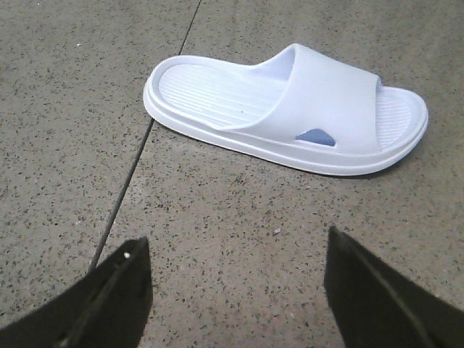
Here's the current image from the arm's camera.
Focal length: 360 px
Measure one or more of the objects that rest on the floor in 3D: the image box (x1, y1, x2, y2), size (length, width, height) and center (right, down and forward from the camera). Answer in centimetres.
- white slide sandal: [144, 44, 428, 175], [23.3, 9.5, 6.0], [4.2, -6.1, 30.2] cm

